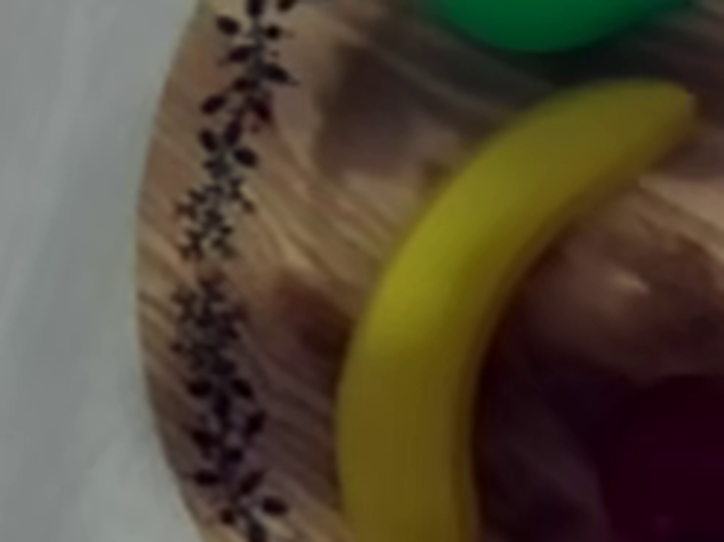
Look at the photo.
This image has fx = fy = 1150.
the surface at (502, 376) depth estimate:
295mm
the surface at (121, 60) camera range:
333mm
greater camera distance (the surface at (274, 402), the surface at (655, 452)):
the surface at (274, 402)
the surface at (578, 279) depth:
292mm
the surface at (235, 115) camera range:
312mm
